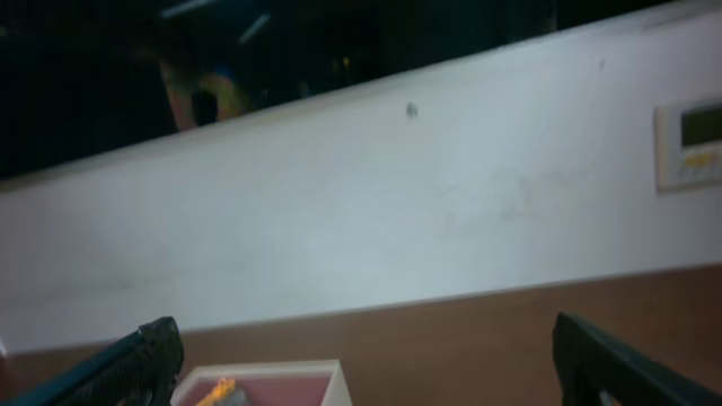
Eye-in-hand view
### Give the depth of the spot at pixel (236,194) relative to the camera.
~67.2 cm

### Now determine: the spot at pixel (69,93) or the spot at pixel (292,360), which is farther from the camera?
the spot at pixel (69,93)

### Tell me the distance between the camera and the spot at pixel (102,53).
~69.9 cm

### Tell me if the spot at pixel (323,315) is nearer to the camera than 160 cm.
yes

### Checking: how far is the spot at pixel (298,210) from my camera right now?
~66.3 cm

